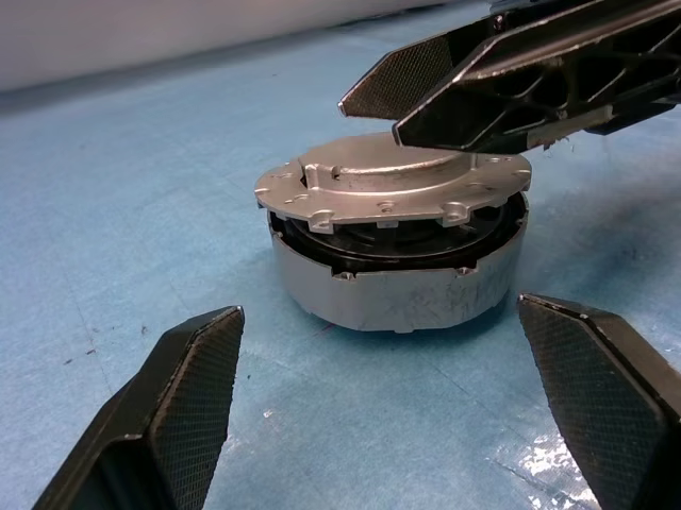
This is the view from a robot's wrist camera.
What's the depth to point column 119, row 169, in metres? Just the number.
0.265
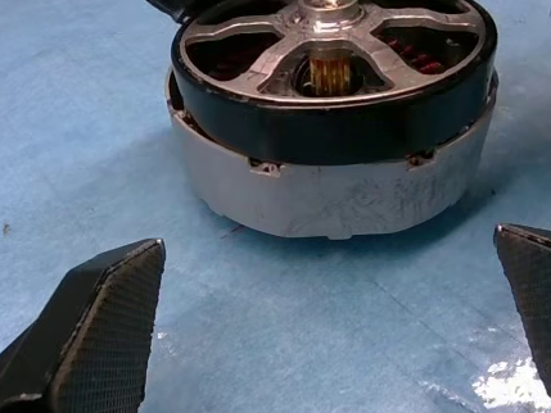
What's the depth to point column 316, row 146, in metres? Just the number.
0.110
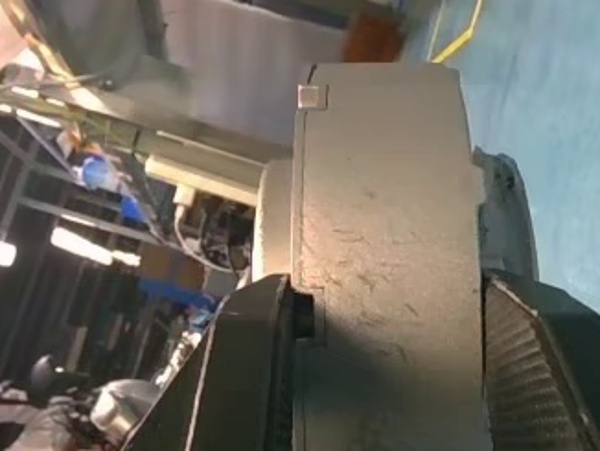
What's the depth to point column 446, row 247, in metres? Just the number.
0.096
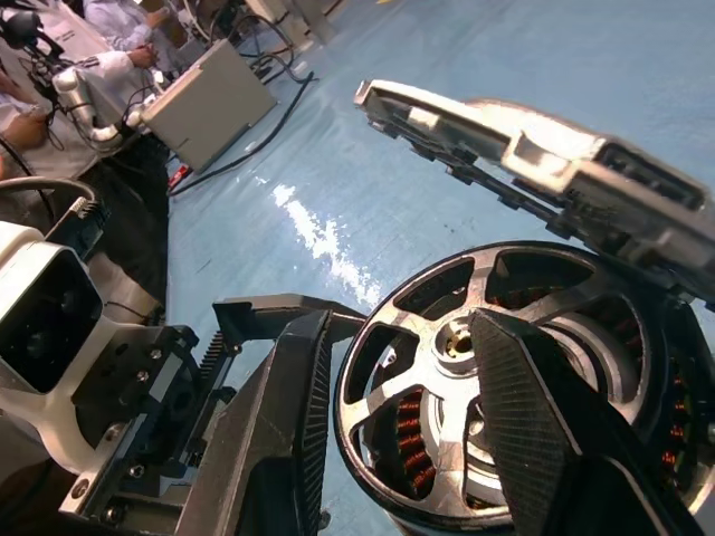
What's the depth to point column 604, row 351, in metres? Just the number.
0.106
